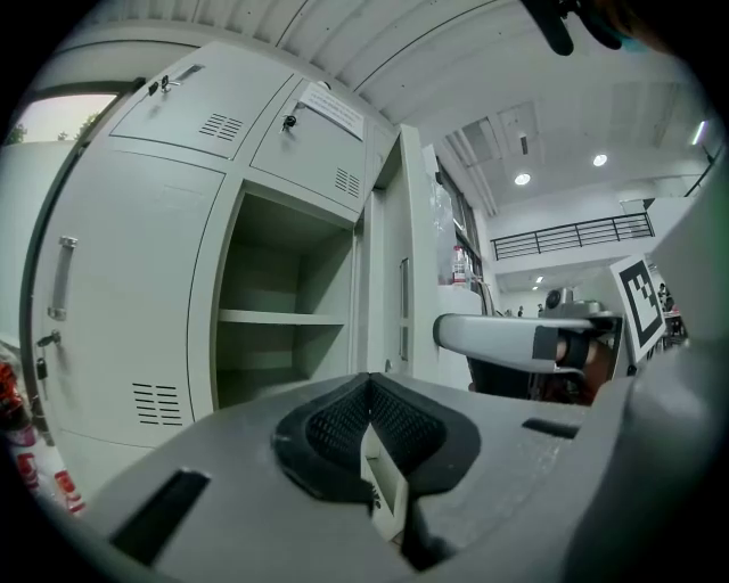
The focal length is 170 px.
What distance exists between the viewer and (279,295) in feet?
2.046

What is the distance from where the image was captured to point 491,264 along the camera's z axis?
16.864 ft

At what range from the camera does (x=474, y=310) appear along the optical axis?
0.771 meters

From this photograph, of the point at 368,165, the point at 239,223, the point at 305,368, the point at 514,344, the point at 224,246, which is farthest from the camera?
the point at 305,368

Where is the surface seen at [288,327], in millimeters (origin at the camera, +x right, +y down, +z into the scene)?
(-302, 147, 636)

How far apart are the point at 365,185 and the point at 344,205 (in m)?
0.113

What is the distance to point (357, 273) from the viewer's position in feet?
1.264

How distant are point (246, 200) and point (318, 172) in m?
0.158

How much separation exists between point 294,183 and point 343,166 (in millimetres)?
155

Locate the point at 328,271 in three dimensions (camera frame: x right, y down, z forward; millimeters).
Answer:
(-106, -53, 488)

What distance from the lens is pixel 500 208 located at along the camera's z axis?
504.5 cm

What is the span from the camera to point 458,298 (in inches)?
23.95

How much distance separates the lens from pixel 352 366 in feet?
1.159

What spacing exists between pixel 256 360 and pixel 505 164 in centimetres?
638.3

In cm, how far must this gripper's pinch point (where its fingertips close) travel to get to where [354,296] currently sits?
27.6

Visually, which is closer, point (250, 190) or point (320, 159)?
point (250, 190)

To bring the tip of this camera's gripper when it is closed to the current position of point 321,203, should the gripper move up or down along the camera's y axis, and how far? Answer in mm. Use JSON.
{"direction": "up", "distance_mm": 228}

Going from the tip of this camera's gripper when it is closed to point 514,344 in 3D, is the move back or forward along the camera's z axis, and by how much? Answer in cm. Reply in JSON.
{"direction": "back", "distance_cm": 3.1}

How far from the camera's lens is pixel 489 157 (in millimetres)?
3421

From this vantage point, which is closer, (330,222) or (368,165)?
(330,222)

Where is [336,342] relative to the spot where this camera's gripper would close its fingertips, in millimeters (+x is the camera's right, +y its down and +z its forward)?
(-79, 76, 302)

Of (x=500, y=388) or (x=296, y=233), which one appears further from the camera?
(x=296, y=233)

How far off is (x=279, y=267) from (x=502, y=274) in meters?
6.862

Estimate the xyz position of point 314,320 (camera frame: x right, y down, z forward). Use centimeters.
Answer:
(-9.6, 5.8, 31.8)

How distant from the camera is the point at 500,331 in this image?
8.5 centimetres

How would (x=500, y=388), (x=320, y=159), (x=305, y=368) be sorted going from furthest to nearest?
(x=305, y=368), (x=320, y=159), (x=500, y=388)

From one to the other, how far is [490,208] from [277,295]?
7.389m
